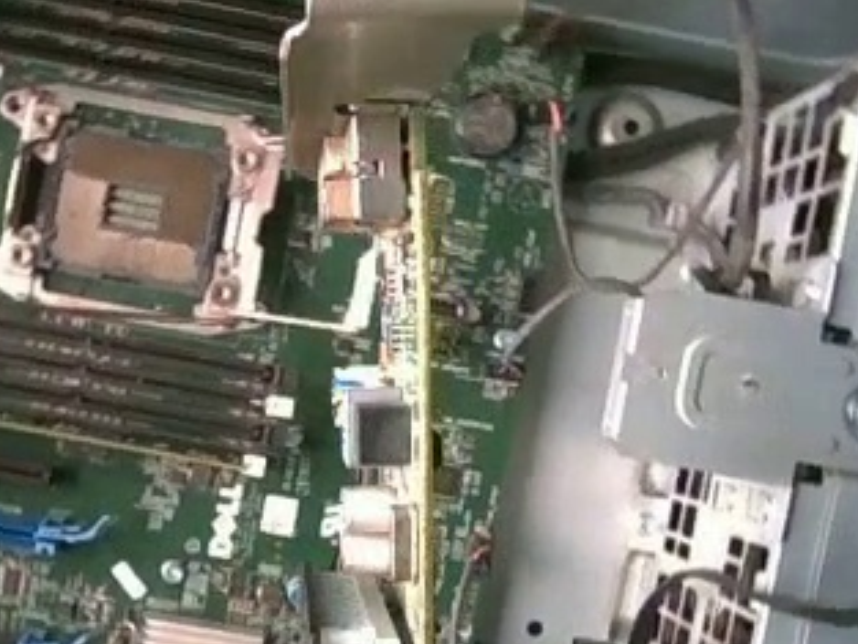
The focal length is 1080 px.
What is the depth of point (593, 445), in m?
0.390
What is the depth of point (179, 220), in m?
0.370
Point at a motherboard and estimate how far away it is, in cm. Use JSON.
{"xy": [50, 354], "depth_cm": 37.1}
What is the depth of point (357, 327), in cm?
37.3
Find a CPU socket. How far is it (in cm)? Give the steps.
Location: (124, 223)
Edge pixels: (8, 185), (258, 232)
Size in pixels = sqrt((258 - 8)**2 + (232 - 185)**2) = 254 px
Physical size ~ 8.7 cm
Distance from the camera = focal length * physical size / size in pixels = 1080 * 8.7 / 254 = 37.0 cm
